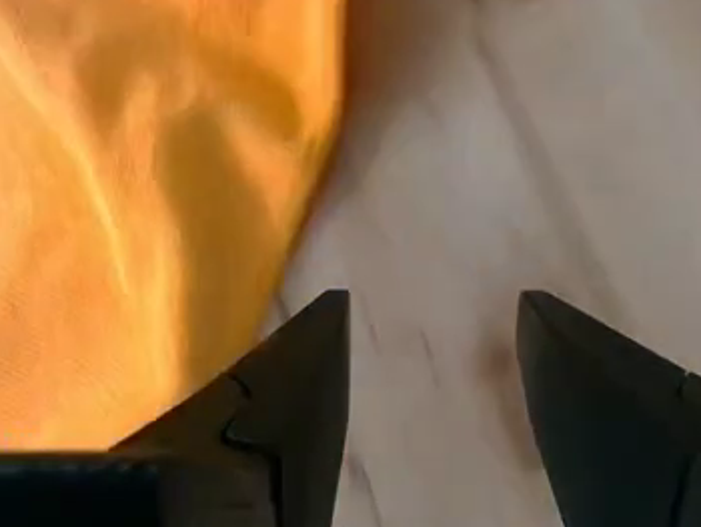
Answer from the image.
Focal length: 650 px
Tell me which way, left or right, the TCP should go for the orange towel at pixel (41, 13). Left
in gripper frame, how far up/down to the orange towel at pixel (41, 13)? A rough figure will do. Up: 5 cm
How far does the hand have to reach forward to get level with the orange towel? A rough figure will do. 9 cm
